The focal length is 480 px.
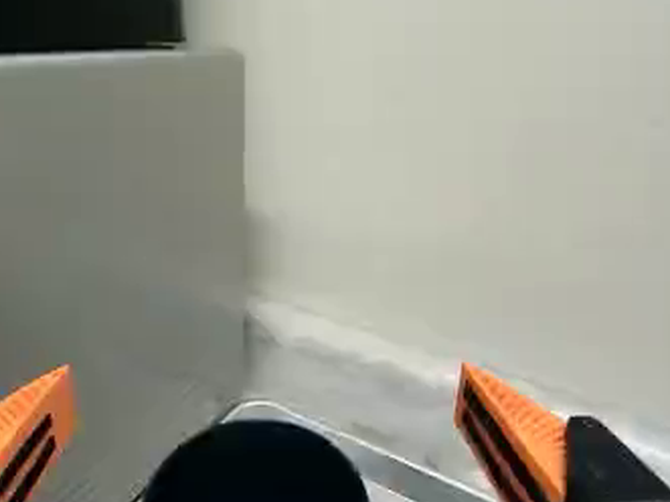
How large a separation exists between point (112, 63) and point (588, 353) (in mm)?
356

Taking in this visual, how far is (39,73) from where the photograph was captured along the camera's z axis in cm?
19.4

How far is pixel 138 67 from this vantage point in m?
0.242

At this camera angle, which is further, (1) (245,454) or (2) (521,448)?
(1) (245,454)

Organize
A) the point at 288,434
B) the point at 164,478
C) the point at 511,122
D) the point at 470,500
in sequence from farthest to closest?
the point at 470,500, the point at 511,122, the point at 288,434, the point at 164,478

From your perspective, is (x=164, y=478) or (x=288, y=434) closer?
(x=164, y=478)

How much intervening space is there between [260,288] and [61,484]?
0.250 m

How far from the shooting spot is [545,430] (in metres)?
0.146

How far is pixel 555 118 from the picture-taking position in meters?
0.328

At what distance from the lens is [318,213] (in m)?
0.418

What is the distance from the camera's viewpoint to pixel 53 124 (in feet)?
0.670

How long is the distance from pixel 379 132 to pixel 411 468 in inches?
10.29

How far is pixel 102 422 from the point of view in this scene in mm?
275

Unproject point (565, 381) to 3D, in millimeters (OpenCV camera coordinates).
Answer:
(166, 96, 381)

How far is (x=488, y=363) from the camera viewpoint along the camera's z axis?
40.0 centimetres

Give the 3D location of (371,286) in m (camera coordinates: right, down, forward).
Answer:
(0.029, 0.030, 0.420)

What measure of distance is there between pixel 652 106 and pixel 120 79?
0.967ft

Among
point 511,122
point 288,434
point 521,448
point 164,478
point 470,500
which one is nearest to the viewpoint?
point 521,448

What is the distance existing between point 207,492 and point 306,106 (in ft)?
0.951

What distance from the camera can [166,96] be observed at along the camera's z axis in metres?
0.265

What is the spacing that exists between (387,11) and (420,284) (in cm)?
20.1

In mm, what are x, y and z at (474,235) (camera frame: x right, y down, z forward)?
(98, -11, 372)

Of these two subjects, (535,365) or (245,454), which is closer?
(245,454)
